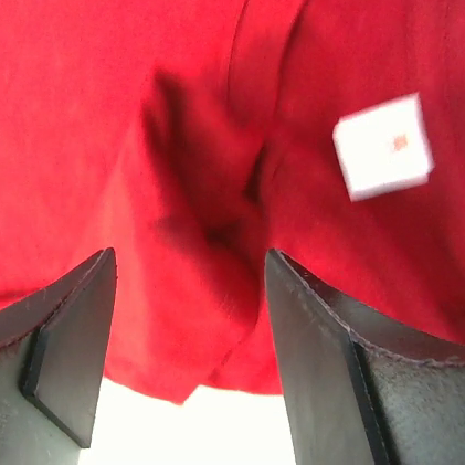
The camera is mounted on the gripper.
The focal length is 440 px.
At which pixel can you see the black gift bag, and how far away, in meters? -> not in the image
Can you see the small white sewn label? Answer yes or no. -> yes
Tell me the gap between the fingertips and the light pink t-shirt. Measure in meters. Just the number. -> can't see any light pink t-shirt
